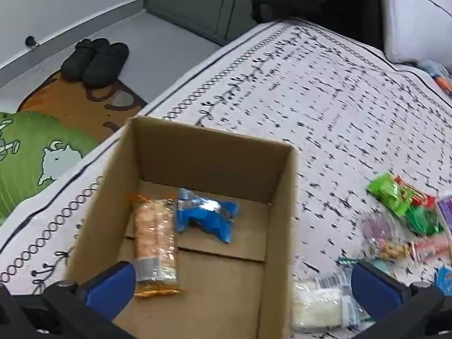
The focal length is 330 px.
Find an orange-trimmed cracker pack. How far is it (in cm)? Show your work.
Location: (154, 240)
Endpoints: (134, 248), (175, 247)
Size in pixels = sqrt((175 - 134)**2 + (248 - 247)**2) = 41 px
Actual size ~ 3.7 cm
Depth = focal length * actual size / size in pixels = 330 * 3.7 / 41 = 29.8 cm
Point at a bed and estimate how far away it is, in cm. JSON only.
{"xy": [359, 120], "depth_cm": 48.2}
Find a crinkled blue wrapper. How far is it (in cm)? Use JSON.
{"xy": [206, 220], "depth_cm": 30.9}
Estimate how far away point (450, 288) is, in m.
0.32
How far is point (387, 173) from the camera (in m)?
0.42
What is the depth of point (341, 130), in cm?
45.9
